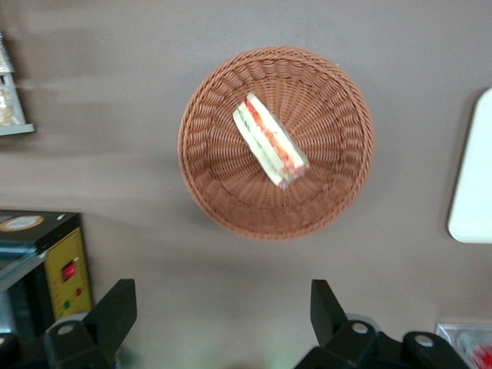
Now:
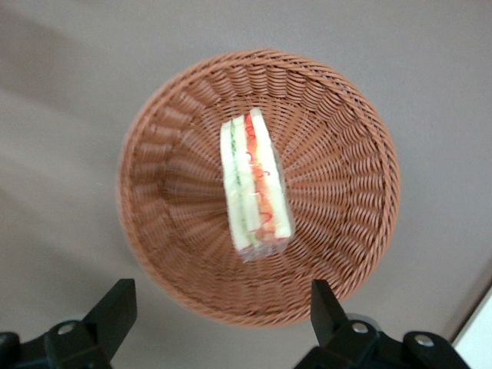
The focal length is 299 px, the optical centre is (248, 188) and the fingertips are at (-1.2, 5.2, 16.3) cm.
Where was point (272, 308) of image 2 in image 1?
[317, 218]
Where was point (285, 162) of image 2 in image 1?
[284, 120]
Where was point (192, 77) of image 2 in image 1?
[202, 93]
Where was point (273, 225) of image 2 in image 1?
[291, 161]
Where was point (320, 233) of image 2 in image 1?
[328, 156]
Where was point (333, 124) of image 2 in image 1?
[305, 79]
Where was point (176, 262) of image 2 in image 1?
[242, 216]
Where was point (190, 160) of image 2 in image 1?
[221, 146]
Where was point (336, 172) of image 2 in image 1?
[321, 111]
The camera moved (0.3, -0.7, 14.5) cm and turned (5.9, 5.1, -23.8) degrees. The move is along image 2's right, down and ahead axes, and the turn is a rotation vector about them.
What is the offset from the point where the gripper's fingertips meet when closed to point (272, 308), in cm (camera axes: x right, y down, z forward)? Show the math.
Match in image 1: (317, 218)
Lens distortion: small
With the camera's turn undone = (317, 218) rotated by (-5.9, -5.1, 23.8) degrees = (267, 268)
Disparity in y = 268 - 308 = -40 px
Pixels from centre = 268 - 188 = 80 px
Depth = (focal length * move down - pixels from centre * move ahead) / disparity = (299 * (-0.7) - 80 * 14.5) / (-40) = (-209.3 - 1160) / (-40) = -1369.3 / (-40) = 34.2 cm
Right of the camera = (x - centre x) * depth / focal length = (272 - 248) * 34.2 / 299 = 2.7 cm
Down from the camera = (y - centre y) * depth / focal length = (308 - 188) * 34.2 / 299 = 13.7 cm
Offset = (right, down, depth) - fingertips = (2.7, 13.7, 34.2) - (-1.2, 5.2, 16.3) = (3.9, 8.5, 17.9) cm
Would the fingertips close on that exact spot? no
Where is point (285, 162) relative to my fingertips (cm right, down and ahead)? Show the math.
Match in image 1: (284, 120)
Lens distortion: small, but the point shifts too little to triangulate reliably
Depth ≈ 34.0 cm
Right of the camera = (x - centre x) * depth / focal length = (285 - 248) * 34.0 / 299 = 4.2 cm
Down from the camera = (y - centre y) * depth / focal length = (162 - 188) * 34.0 / 299 = -3.0 cm
Offset = (right, down, depth) - fingertips = (4.2, -3.0, 34.0) - (-1.2, 5.2, 16.3) = (5.4, -8.2, 17.7) cm
Would the fingertips close on that exact spot? no
